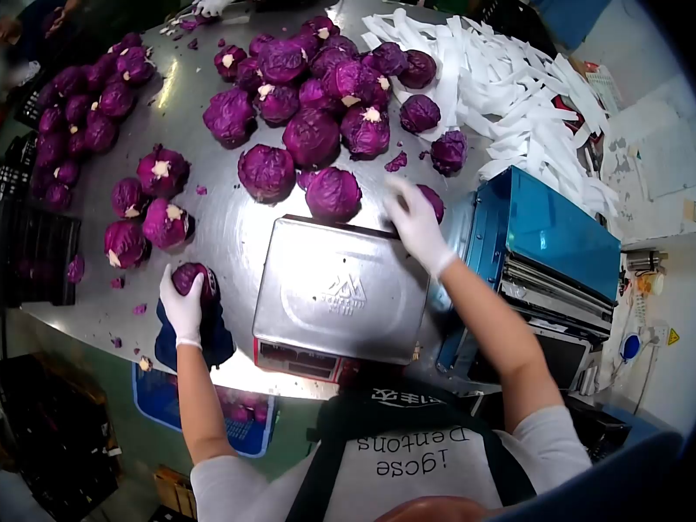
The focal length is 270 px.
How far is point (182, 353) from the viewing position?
1.285 feet

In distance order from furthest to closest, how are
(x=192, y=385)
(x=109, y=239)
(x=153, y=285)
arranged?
1. (x=153, y=285)
2. (x=109, y=239)
3. (x=192, y=385)

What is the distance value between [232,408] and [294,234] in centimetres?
85.2

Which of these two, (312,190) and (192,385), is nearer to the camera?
(192,385)

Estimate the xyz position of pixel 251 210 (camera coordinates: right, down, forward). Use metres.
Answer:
(-0.212, -0.114, 0.559)

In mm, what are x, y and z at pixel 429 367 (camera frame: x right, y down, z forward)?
(191, 241, 562)

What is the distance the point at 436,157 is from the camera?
57.0 cm

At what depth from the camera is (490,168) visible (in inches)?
22.81

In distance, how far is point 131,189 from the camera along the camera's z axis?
0.454 meters

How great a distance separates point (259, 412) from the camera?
0.910 metres

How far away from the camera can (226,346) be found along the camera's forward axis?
0.527 metres

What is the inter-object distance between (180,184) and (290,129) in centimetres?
30.4

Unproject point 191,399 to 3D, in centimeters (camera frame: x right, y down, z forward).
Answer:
(-24.7, 22.7, 33.4)

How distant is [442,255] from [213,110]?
55.1 centimetres

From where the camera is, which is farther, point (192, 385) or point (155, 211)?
point (155, 211)

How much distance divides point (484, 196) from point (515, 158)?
0.178 meters

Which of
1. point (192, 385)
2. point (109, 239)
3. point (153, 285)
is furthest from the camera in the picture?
point (153, 285)

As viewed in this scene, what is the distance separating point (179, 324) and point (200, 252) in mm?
196

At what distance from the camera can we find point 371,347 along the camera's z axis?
461mm

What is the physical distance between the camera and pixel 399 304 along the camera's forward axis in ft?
1.530

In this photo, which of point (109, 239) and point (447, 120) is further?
point (447, 120)

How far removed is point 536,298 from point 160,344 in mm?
843

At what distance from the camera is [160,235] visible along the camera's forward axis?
45.0 cm
